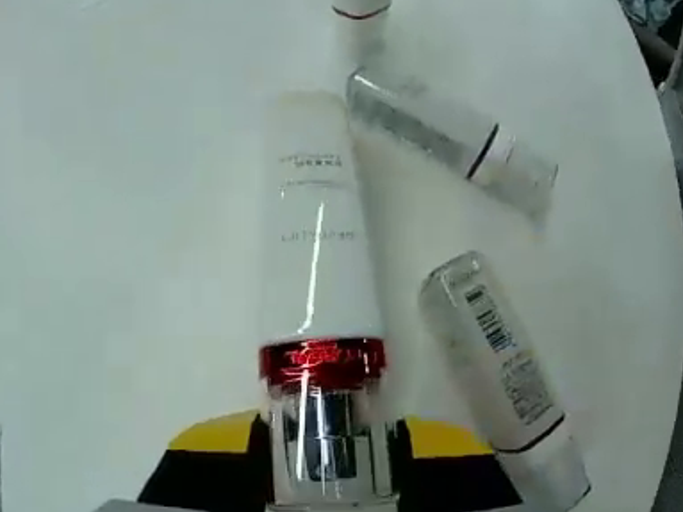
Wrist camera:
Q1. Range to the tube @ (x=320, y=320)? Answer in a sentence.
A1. The tube @ (x=320, y=320) is at a depth of 4.4 in.

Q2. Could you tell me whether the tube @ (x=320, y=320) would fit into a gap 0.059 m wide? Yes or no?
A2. yes

